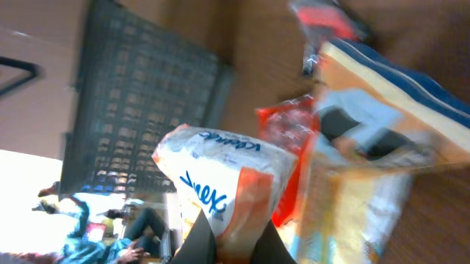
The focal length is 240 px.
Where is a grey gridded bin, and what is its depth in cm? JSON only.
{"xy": [154, 81], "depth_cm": 45.5}
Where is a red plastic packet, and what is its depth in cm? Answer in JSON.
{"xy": [289, 125], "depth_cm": 24.2}
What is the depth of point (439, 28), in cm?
16.6
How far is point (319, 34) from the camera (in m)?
0.25
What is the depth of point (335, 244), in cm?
19.1
